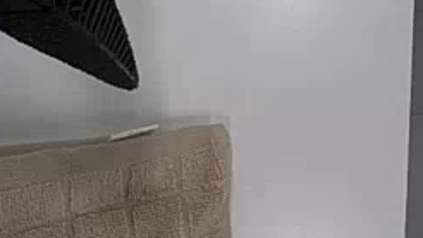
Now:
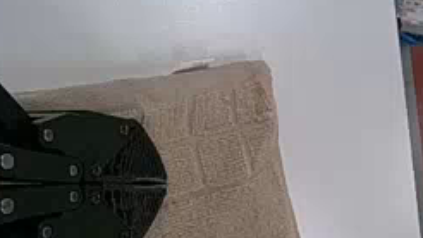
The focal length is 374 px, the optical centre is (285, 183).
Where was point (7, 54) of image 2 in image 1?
out of view
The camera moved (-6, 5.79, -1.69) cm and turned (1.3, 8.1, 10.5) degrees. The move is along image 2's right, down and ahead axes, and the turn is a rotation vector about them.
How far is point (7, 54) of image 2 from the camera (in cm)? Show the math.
Same point in image 1: out of view, so can't triangulate
Depth by eye ≈ 15.3 cm
